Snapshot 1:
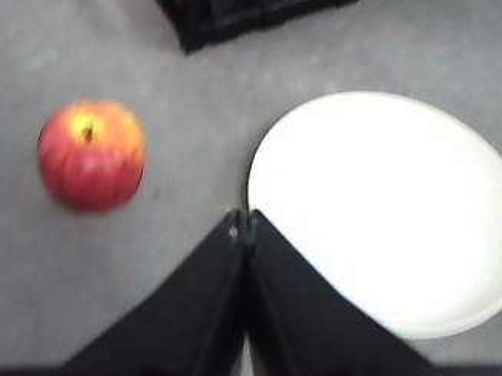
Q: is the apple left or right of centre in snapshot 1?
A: left
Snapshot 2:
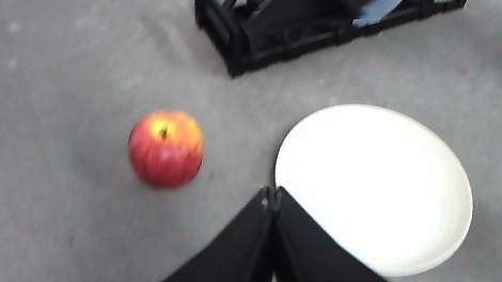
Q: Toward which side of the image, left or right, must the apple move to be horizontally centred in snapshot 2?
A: right
